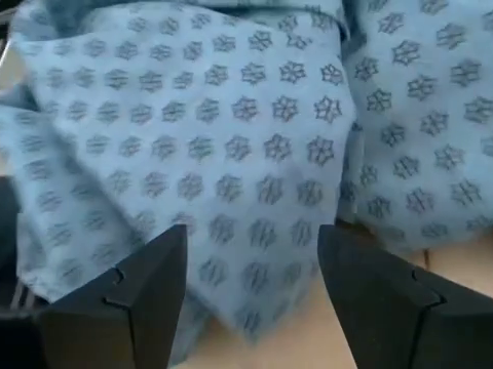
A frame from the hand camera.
Q1. Tell me how far into the scene the cloth at (x=237, y=133) sits, measured from the camera. (Unit: cm) Roughly is fine. Leave out the unit.
A1. 13

Q2. If the jaws kept going straight ahead, would they pass within 1 cm of the cloth at (x=237, y=133)?
A2. No.

